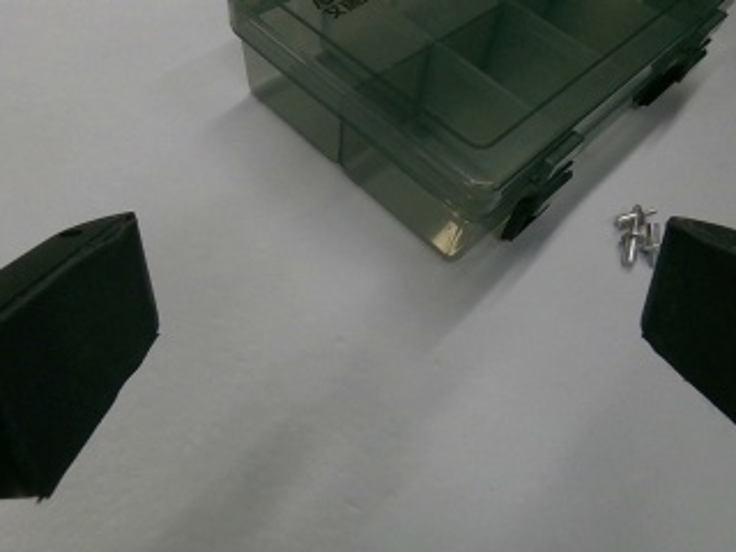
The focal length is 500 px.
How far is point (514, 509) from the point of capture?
15.1 centimetres

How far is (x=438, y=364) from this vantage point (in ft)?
0.57

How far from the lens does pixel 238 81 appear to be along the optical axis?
0.771 ft

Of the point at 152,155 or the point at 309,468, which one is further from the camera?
the point at 152,155

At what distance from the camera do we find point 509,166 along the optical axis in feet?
0.52

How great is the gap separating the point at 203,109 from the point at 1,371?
0.19 metres

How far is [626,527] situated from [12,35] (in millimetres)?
325

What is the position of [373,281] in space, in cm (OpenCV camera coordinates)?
(0.2, 0.2, 18.7)

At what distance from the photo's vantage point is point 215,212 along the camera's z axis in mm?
197

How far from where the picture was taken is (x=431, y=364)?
0.17 metres

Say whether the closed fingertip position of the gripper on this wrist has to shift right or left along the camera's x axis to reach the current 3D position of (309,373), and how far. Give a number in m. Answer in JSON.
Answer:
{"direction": "left", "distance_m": 0.025}

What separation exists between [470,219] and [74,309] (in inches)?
4.74

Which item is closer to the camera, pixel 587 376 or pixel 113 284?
pixel 113 284

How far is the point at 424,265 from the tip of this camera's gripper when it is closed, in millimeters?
87

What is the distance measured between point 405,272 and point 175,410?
93 millimetres

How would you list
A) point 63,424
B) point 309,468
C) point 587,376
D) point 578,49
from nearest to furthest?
point 63,424
point 309,468
point 587,376
point 578,49

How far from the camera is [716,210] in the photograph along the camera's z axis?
0.723 ft

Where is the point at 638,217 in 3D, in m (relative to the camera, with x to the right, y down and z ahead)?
(0.113, -0.025, 0.207)

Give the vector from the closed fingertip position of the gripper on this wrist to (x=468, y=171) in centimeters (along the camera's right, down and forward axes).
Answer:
(2.6, -2.8, 4.8)

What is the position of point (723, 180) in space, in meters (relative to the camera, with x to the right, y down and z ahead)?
(0.166, -0.045, 0.231)

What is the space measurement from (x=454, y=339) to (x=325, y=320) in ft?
0.15

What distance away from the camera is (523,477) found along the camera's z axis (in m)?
0.16

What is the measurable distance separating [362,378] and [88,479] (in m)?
0.09

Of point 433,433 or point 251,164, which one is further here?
point 251,164

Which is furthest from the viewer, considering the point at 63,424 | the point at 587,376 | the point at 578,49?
the point at 578,49

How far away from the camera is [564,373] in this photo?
0.17m

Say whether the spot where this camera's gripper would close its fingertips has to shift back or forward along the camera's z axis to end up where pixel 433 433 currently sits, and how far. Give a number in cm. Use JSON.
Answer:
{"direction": "forward", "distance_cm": 5.3}
